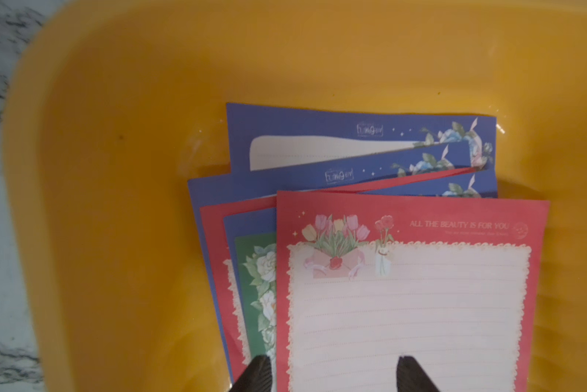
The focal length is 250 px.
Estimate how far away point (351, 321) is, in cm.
15.2
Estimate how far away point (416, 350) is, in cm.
16.1
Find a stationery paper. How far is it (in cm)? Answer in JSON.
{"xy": [417, 283], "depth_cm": 15.4}
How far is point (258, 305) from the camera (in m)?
0.140
